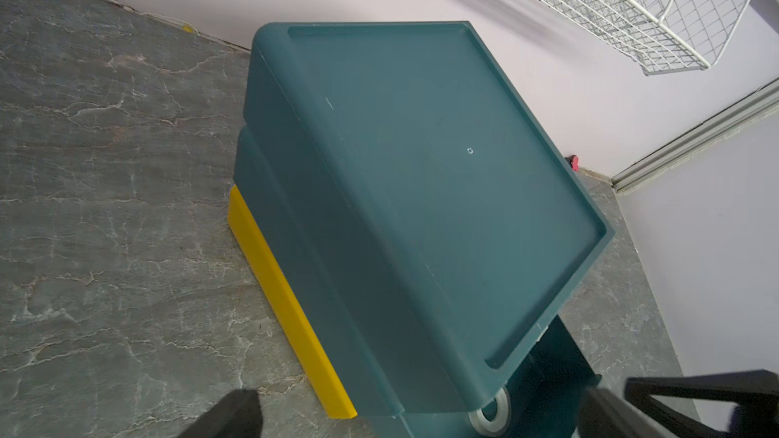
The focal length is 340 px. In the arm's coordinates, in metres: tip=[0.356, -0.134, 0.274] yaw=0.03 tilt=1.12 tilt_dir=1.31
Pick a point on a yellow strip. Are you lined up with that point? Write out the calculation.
Yellow strip: at (276, 289)
Where the gripper would land, going straight down: (261, 433)
Error right in the picture ≈ -0.019 m (measured in the arm's xy plane; from this camera angle, the point appears right of the landing spot)
Error up in the picture ≈ 0.097 m
Picture right, in the arm's axes = (cos(yaw), sin(yaw)) = (cos(0.03), sin(0.03)) = (1.000, 0.030)
Picture up, in the arm's axes = (-sin(yaw), cos(yaw)) = (-0.030, 1.000)
Move = error right · picture right + error up · picture up = -0.019 · (1.000, 0.030) + 0.097 · (-0.030, 1.000) = (-0.022, 0.096) m
New position = tip + move = (0.356, -0.134) + (-0.022, 0.096) = (0.334, -0.038) m
Distance to move = √((-0.022)² + 0.096²) = 0.098 m
Lined up (within 0.02 m)? 0.098 ≥ 0.02, so no
